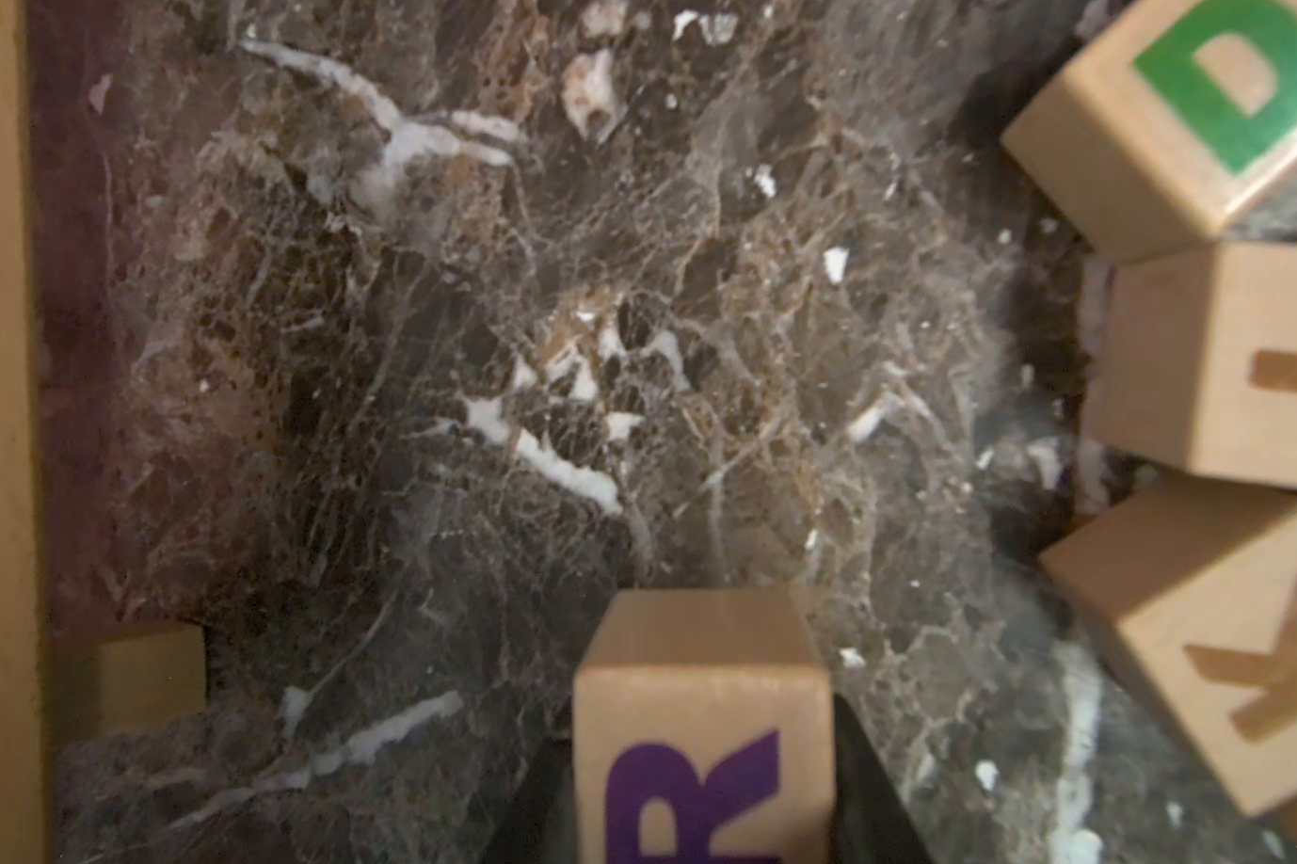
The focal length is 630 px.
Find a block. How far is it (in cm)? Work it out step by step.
Position in the image: (1231, 71)
Endpoints: (1118, 19), (1272, 186)
Size in the image = sqrt((1272 - 1118)^2 + (186 - 19)^2) = 227 px
True size: about 2.9 cm
Depth = focal length * true size / size in the image = 630 * 2.9 / 227 = 8.0 cm
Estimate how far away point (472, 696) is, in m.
0.137
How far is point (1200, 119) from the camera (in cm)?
8.3
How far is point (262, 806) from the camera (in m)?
0.147
